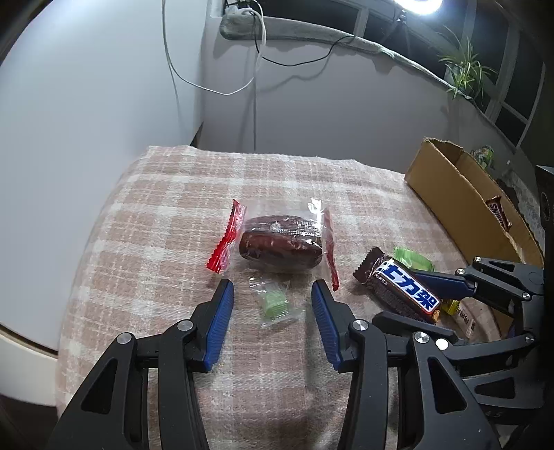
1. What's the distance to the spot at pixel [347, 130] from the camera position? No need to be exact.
0.59 meters
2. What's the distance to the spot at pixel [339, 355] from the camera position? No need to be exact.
0.07 meters
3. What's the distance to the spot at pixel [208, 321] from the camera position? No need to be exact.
0.08 meters
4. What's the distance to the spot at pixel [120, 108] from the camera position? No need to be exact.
0.15 meters
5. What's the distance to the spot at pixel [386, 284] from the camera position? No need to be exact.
0.12 meters
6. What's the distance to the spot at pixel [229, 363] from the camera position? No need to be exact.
0.10 meters
